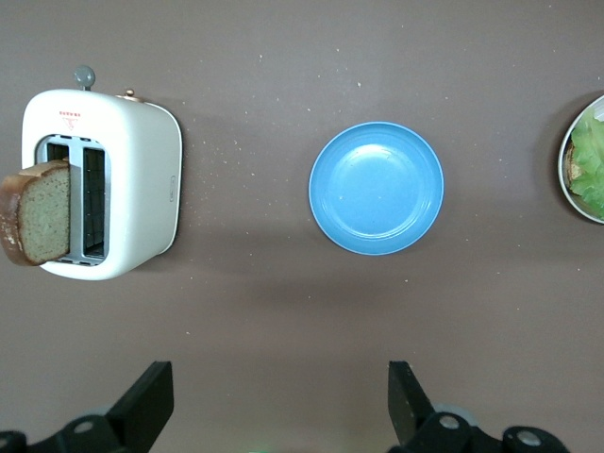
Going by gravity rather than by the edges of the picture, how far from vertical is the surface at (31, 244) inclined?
2°
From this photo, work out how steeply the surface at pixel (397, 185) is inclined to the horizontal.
2°
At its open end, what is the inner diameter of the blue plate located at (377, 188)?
0.186 m
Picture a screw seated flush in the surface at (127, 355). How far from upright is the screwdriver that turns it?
0°
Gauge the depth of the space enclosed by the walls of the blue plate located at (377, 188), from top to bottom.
0.015 m
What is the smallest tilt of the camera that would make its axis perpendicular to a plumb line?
78°
